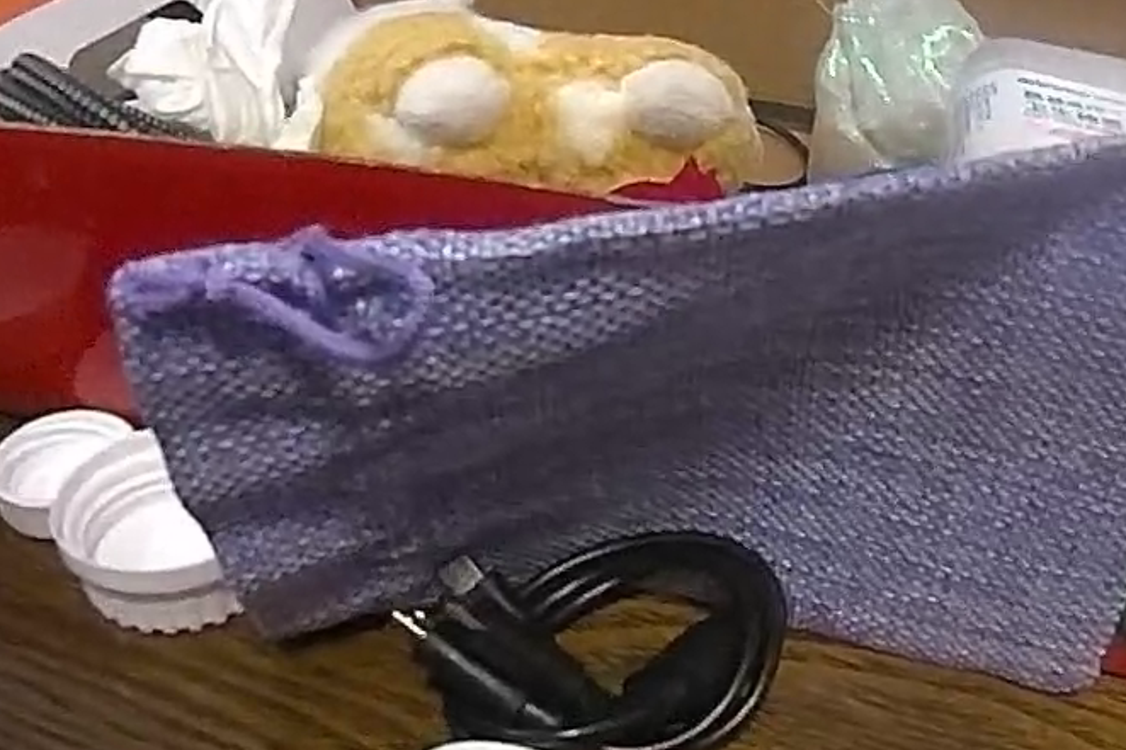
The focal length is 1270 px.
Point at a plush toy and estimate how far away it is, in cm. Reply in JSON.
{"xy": [543, 101], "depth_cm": 27.4}
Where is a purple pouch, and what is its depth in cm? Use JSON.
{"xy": [696, 392], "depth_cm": 16.7}
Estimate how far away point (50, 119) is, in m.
0.235
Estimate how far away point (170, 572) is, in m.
0.201
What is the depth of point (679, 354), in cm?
15.7
